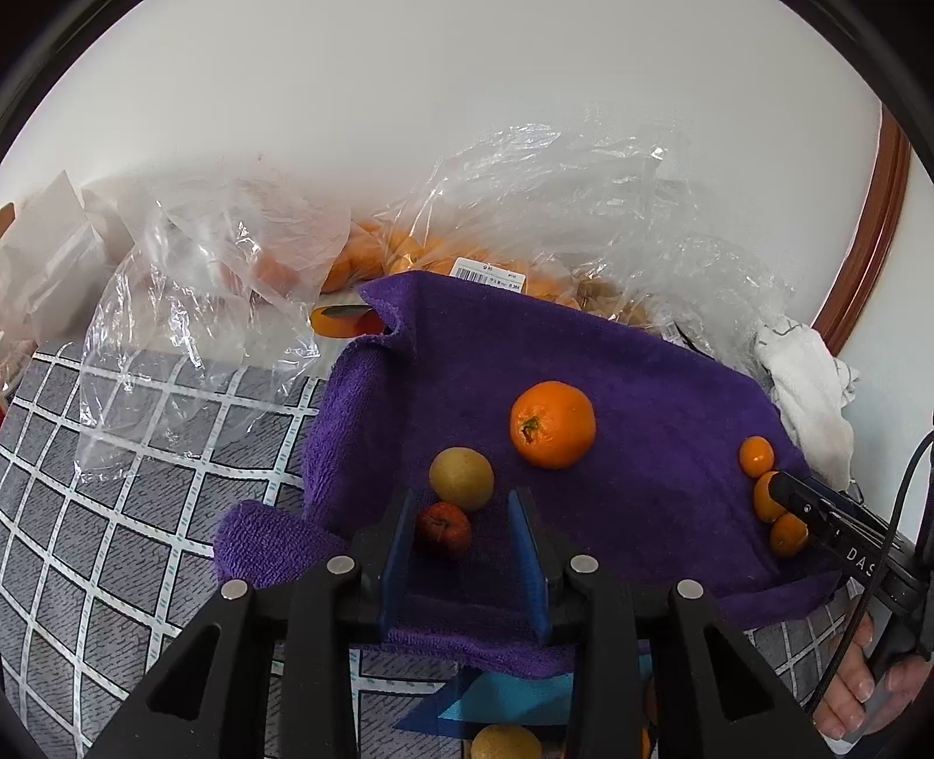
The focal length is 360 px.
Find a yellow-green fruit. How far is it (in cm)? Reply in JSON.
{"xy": [459, 475], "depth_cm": 14.0}
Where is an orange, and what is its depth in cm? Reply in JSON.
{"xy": [553, 422], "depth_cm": 15.6}
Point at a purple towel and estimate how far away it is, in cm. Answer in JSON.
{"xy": [659, 496], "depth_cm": 17.9}
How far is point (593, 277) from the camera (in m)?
0.299
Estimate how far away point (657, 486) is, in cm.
18.3
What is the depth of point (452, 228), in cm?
27.1
